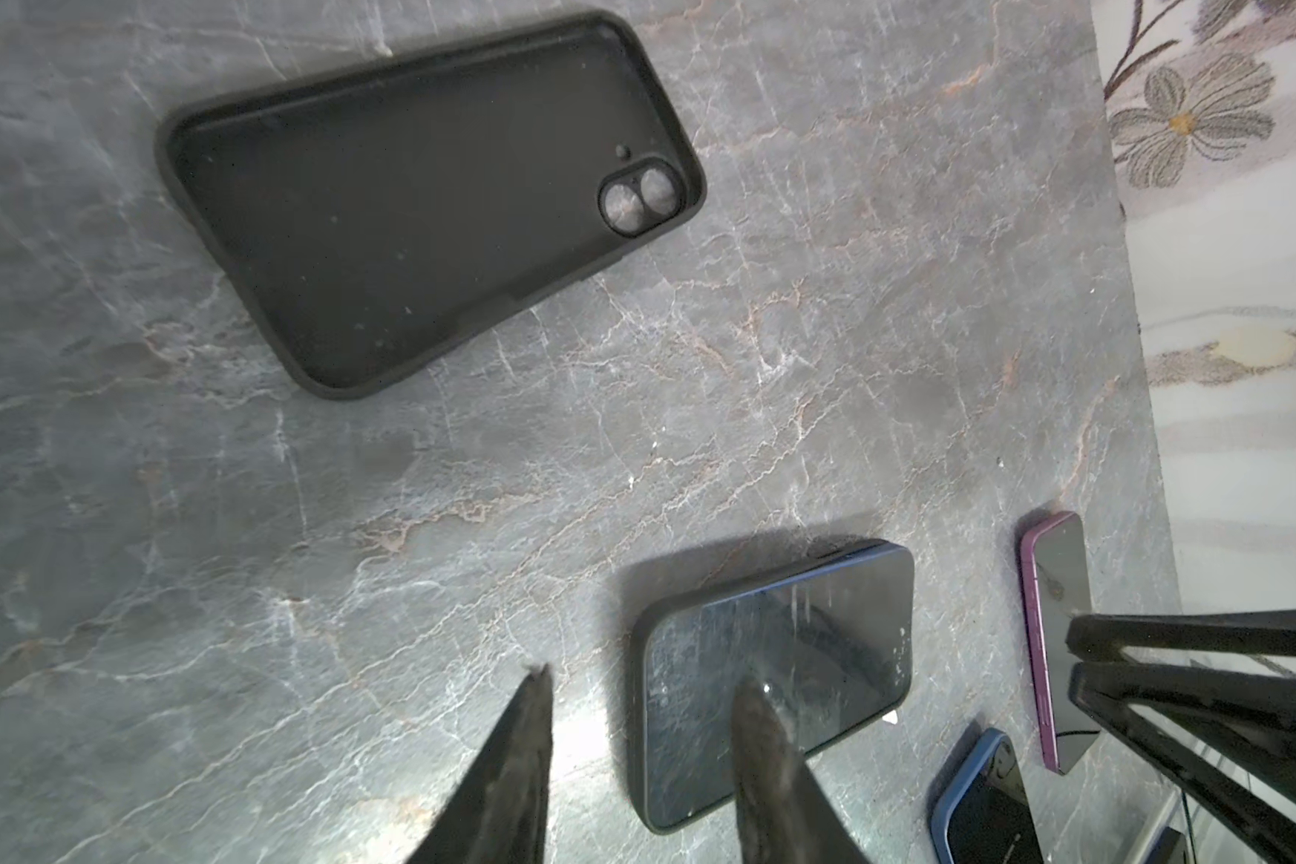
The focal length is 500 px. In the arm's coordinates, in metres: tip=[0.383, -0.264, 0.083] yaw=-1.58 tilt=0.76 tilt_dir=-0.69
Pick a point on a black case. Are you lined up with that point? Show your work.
Black case: pixel (423, 204)
Spot straight below the gripper: (517, 606)
Offset right in the image ≈ -0.033 m
Offset up in the image ≈ 0.114 m
Image right, in the arm's axes = (cos(yaw), sin(yaw)) = (cos(-1.58), sin(-1.58)) = (-0.009, -1.000)
Image up, in the arm's axes = (-sin(yaw), cos(yaw)) = (1.000, -0.009)
Move = offset right × image right + offset up × image up = -0.033 × (-0.009, -1.000) + 0.114 × (1.000, -0.009) = (0.114, 0.032) m
New position = tip + move = (0.383, -0.264) + (0.114, 0.032) = (0.497, -0.232) m
Length of the move = √(0.114² + 0.032²) = 0.118 m
Lined up (within 0.02 m)? 0.118 ≥ 0.02, so no
